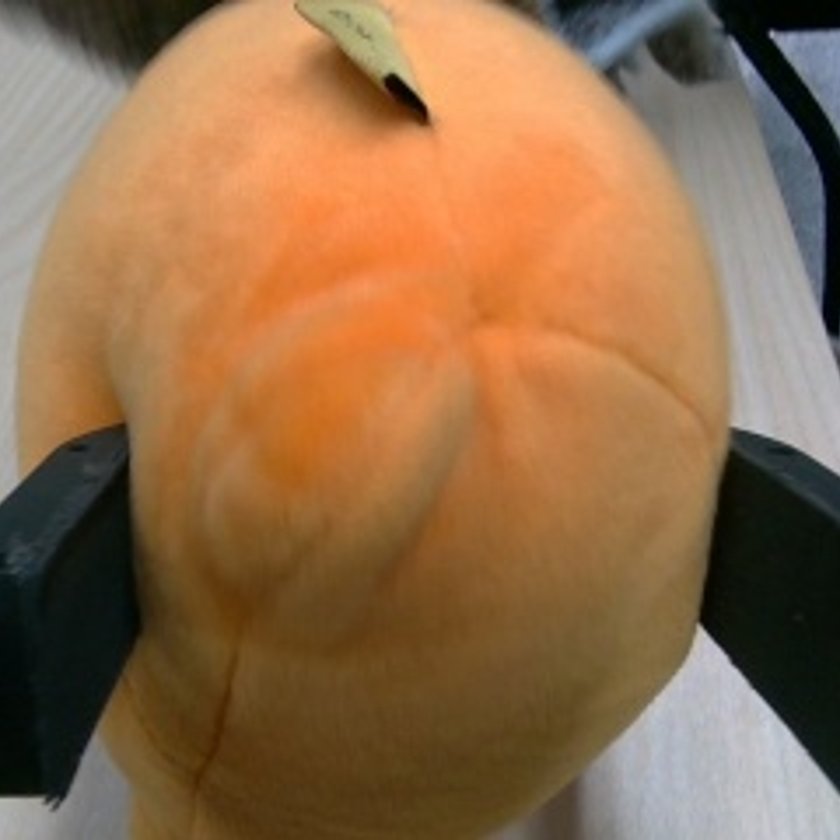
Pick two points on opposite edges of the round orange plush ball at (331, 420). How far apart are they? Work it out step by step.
True size ≈ 8.4 cm
Edge pixels: (22, 420), (726, 420)
Size in pixels = 726 − 22 = 704 px
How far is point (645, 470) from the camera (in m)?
0.076
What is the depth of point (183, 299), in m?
0.077
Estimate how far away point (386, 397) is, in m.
0.069
